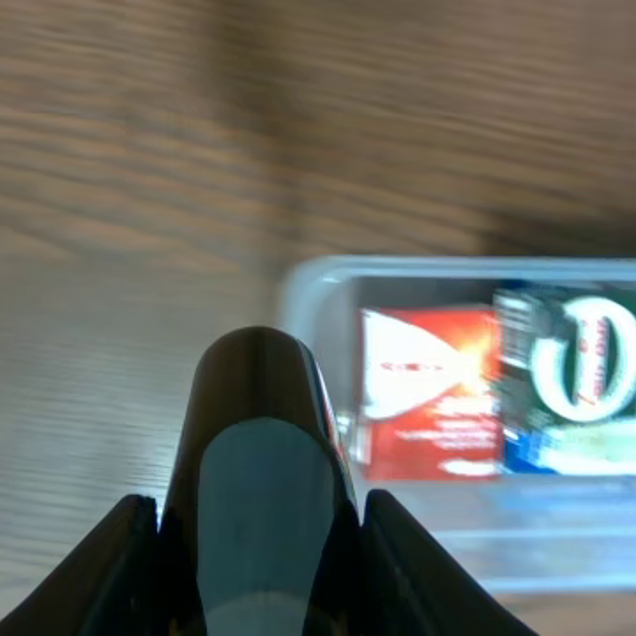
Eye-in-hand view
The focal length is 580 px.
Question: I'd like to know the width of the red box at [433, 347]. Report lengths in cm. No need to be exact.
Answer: 6cm

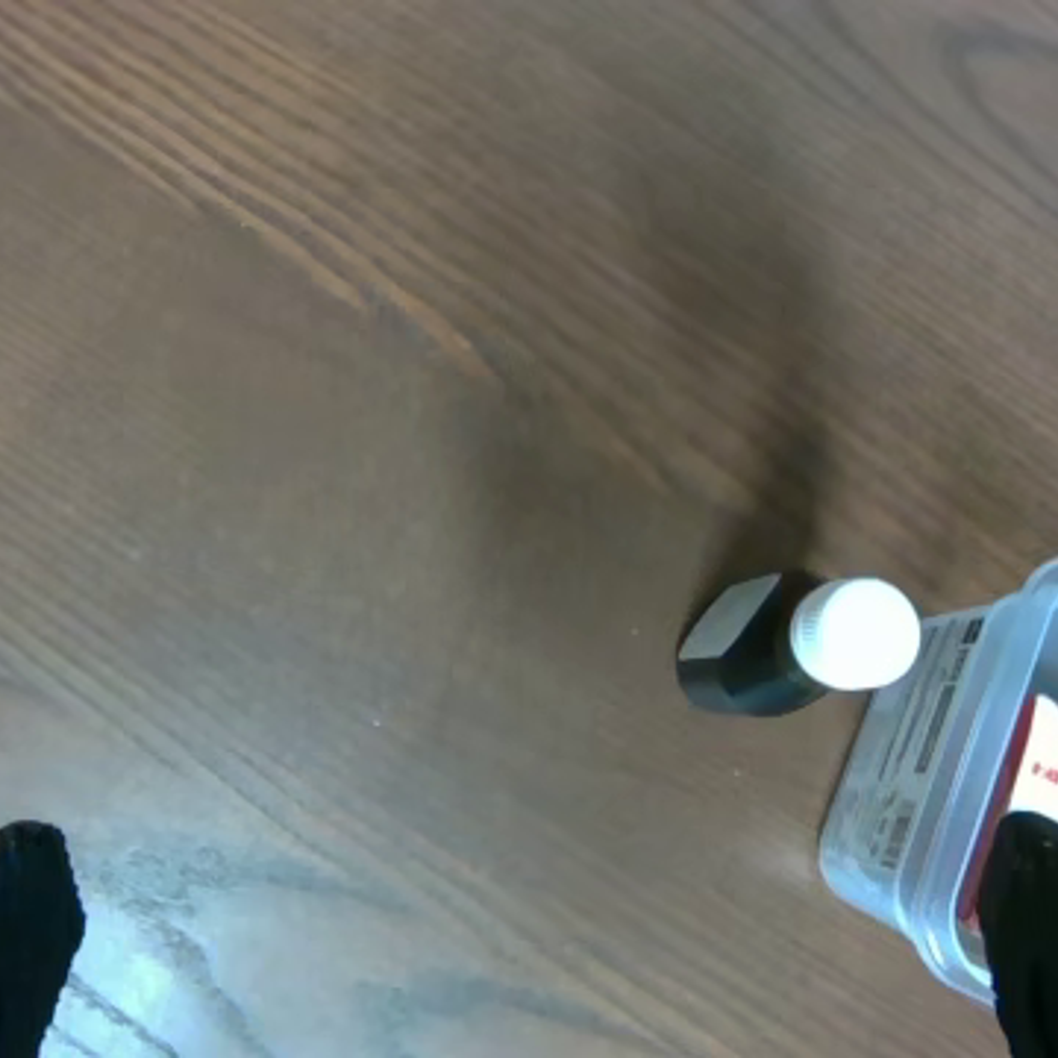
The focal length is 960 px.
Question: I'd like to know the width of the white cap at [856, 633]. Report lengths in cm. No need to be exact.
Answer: 3cm

